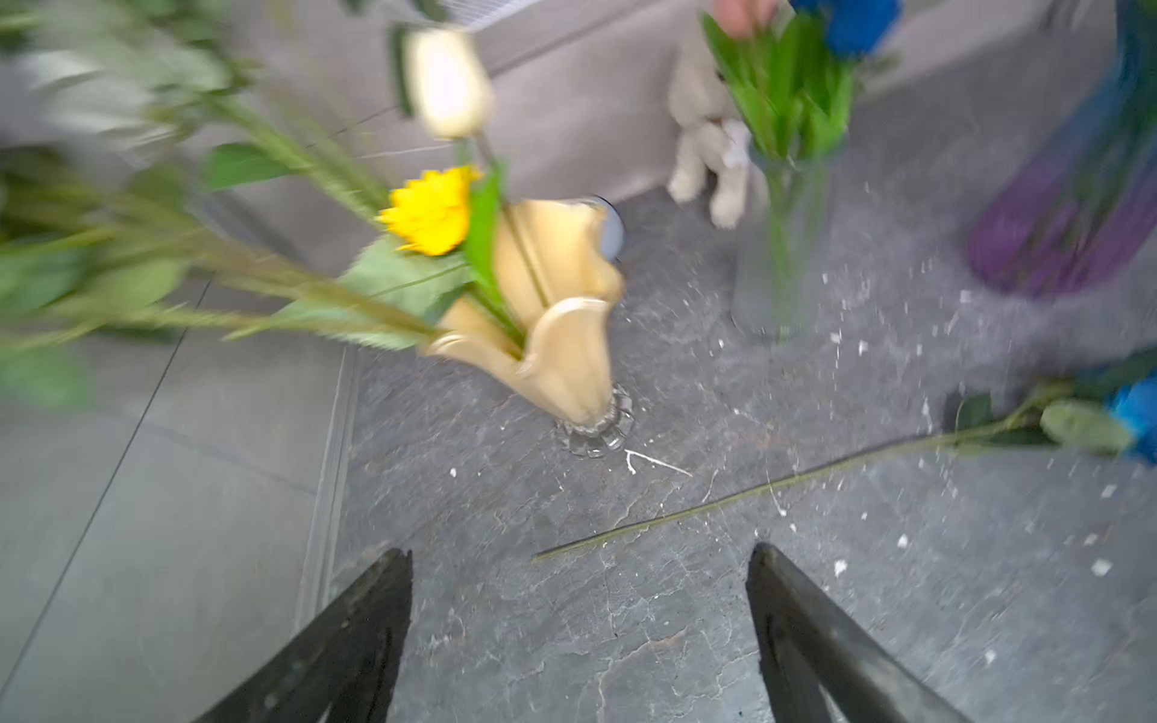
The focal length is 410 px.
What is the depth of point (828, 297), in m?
0.446
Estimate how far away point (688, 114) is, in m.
0.469
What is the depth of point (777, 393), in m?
0.407
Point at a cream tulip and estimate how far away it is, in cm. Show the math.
Location: (448, 84)
Edges: (409, 94), (484, 69)
Size in pixels = √((484 − 409)² + (94 − 69)²) = 79 px
Real size ≈ 3.8 cm
Depth = focal length × real size / size in pixels = 410 × 3.8 / 79 = 19.7 cm
